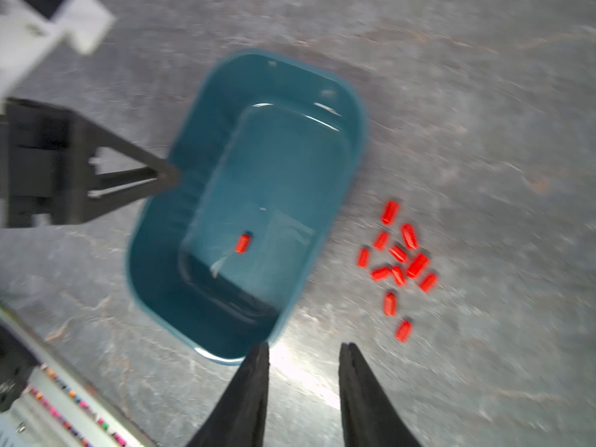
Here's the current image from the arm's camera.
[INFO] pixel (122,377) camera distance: 29.8 centimetres.
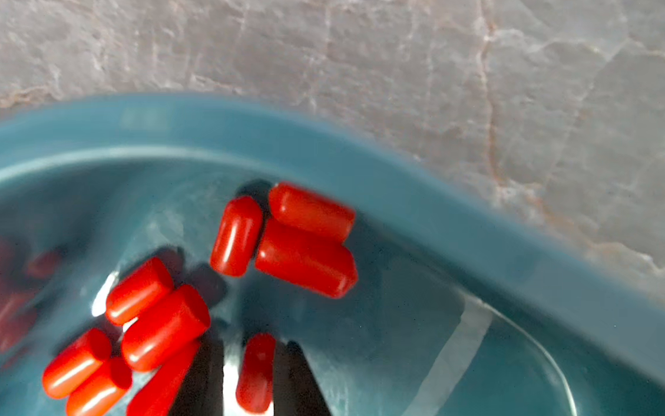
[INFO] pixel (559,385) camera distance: 12.0 centimetres.
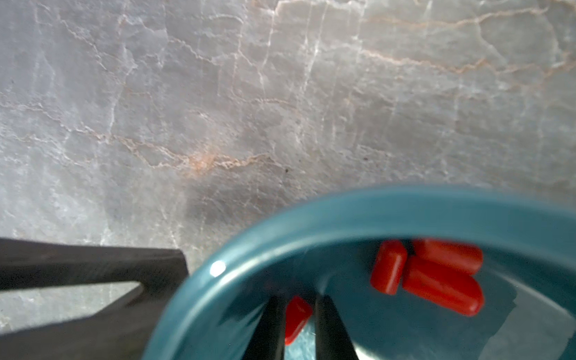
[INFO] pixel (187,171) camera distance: 11.8 centimetres.
